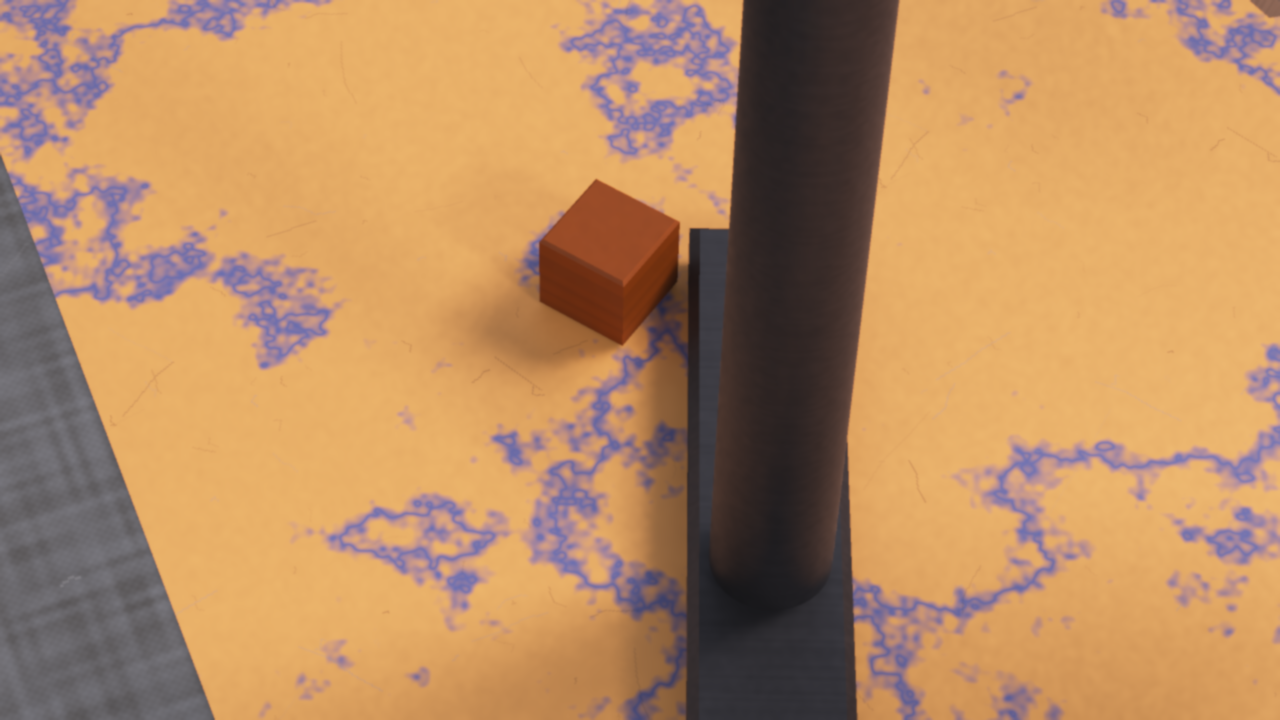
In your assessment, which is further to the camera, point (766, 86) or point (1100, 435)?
point (1100, 435)

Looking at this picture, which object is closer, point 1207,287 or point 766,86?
point 766,86

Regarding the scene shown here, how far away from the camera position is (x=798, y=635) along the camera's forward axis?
543 millimetres

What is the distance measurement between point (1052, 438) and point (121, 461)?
0.179 m

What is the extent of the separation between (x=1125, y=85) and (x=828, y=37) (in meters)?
0.227

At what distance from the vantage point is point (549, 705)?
547mm

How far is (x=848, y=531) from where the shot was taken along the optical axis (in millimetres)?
559

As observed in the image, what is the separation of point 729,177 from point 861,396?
61mm

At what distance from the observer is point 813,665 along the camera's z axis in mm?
539

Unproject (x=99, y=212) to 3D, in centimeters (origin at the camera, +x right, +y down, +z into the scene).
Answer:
(-11.0, -3.0, 61.7)

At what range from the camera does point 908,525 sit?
573mm

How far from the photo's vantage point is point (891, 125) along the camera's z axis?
635 mm

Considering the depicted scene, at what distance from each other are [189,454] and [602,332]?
0.275ft

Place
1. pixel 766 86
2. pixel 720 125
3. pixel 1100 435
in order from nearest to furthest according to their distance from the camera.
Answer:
1. pixel 766 86
2. pixel 1100 435
3. pixel 720 125

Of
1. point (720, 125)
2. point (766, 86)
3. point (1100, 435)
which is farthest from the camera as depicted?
point (720, 125)

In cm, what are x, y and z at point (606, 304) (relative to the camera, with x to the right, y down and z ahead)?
(-0.7, -1.1, 59.0)

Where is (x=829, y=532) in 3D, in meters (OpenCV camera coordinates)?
(0.033, 0.030, 0.536)

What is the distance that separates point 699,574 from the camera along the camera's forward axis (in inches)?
21.68

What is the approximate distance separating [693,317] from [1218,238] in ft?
0.368

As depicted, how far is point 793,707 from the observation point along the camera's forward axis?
1.752 ft

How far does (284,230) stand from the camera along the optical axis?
614 mm

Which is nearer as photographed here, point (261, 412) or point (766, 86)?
point (766, 86)

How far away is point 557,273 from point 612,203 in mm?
18
